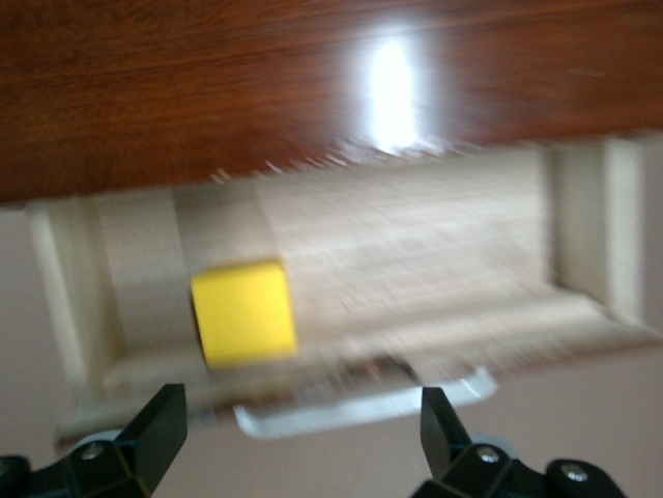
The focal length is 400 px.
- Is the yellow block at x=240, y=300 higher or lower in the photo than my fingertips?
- higher
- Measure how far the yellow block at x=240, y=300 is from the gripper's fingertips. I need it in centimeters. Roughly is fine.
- 8 centimeters
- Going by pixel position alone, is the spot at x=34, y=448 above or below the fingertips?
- below
